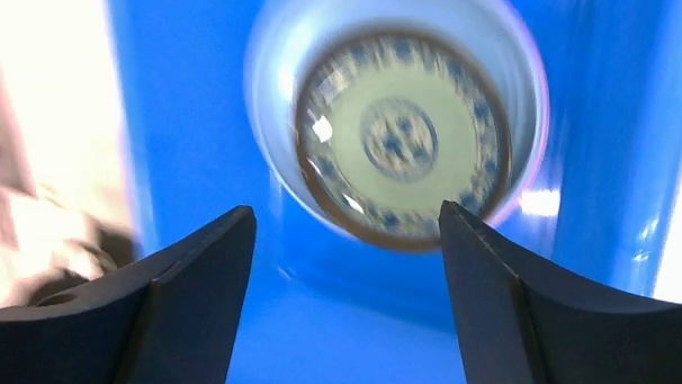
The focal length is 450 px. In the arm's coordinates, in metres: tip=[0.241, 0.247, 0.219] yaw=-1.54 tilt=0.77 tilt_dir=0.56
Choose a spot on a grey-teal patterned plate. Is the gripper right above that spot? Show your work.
Grey-teal patterned plate: pixel (403, 132)
Going straight down, the gripper lands at: (462, 133)
Offset right in the image: about -0.041 m
Offset up in the image: about -0.002 m
Image right, in the arm's axes = (cos(yaw), sin(yaw)) = (cos(-1.54), sin(-1.54)) = (0.031, -1.000)
Image up, in the arm's axes = (-sin(yaw), cos(yaw)) = (1.000, 0.031)
Move = offset right * image right + offset up * image up = -0.041 * (0.031, -1.000) + (-0.002) * (1.000, 0.031) = (-0.003, 0.041) m
Goal = tip + move = (0.241, 0.247) + (-0.003, 0.041) = (0.238, 0.288) m
Length of the move = sqrt((-0.003)^2 + 0.041^2) = 0.041 m
Lined up (within 0.02 m)? 0.041 >= 0.02, so no
